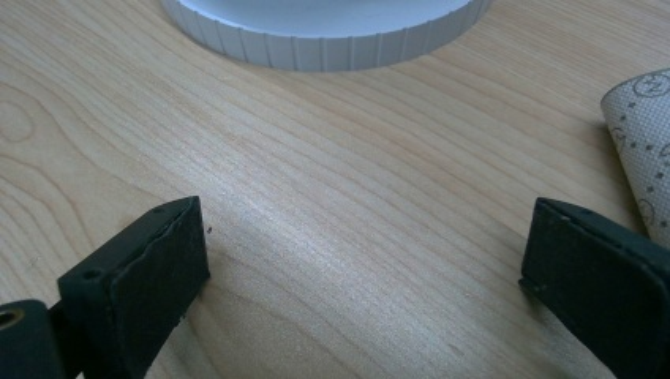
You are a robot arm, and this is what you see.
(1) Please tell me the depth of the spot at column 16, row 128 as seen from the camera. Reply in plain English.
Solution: The depth is 120 millimetres.
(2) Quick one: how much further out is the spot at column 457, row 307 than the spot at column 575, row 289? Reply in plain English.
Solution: Around 23 millimetres deeper.
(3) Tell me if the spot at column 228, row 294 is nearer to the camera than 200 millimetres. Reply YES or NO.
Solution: YES
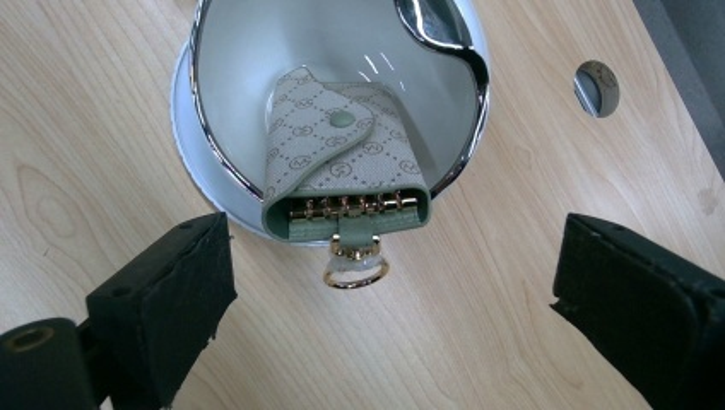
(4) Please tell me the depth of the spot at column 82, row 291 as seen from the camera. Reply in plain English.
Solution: The depth is 201 millimetres.
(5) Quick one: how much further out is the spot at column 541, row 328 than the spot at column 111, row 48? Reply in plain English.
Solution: Around 69 millimetres deeper.
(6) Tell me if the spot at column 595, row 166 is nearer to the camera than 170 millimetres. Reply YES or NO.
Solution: NO
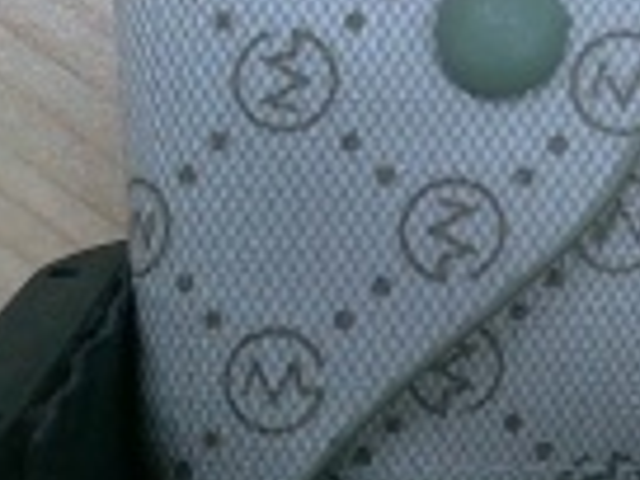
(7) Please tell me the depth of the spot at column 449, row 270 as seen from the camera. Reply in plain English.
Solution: The depth is 74 millimetres.
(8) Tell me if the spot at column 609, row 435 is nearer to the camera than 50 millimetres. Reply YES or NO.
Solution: NO
